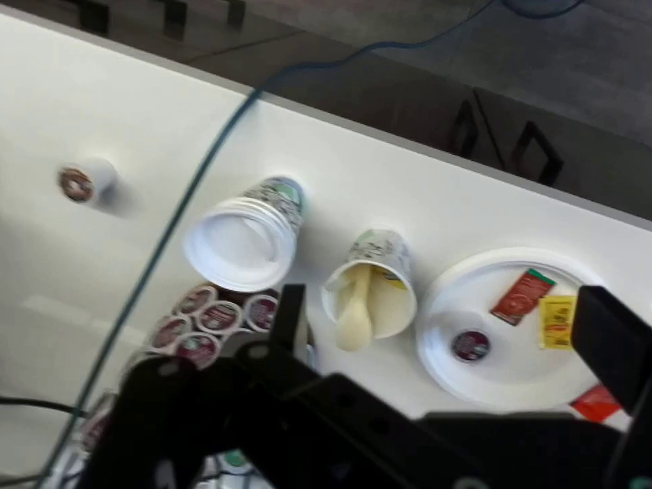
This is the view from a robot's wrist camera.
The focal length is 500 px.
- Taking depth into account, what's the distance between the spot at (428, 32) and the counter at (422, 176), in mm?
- Approx. 793 mm.
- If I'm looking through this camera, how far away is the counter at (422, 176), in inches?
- Approx. 20.4 in.
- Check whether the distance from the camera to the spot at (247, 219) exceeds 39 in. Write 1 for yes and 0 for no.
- 0
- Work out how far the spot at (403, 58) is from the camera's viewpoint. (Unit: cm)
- Approx. 119.3 cm.
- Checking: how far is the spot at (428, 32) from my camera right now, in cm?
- Approx. 117.0 cm.
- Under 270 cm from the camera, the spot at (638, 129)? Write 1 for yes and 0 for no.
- 1
